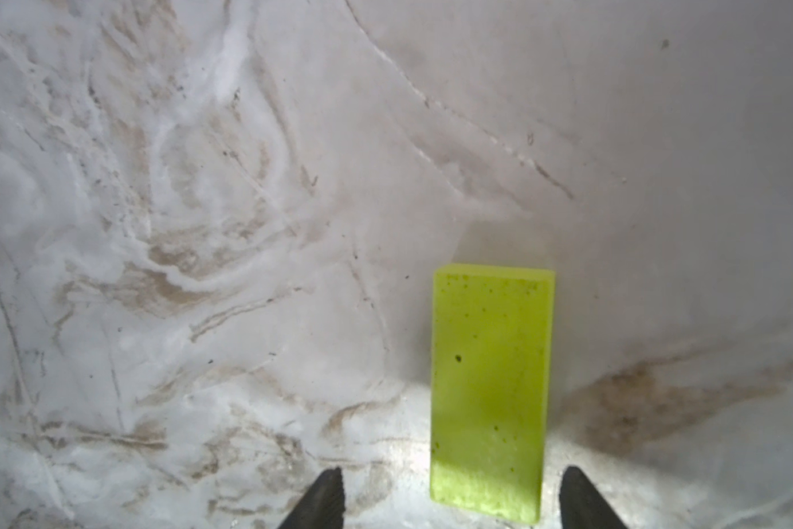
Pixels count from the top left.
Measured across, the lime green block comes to three centimetres.
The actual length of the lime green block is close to six centimetres.
